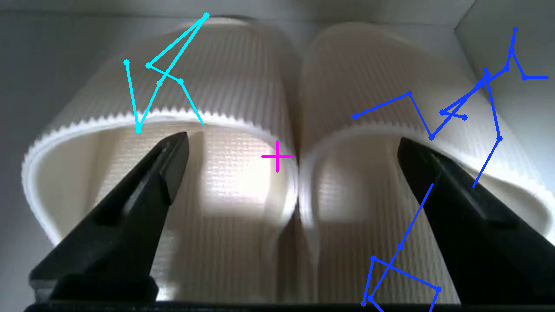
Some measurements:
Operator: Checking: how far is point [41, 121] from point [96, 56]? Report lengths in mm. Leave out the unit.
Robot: 46
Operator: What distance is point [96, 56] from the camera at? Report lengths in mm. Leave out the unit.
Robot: 162
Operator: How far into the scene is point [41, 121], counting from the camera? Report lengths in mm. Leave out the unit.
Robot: 145
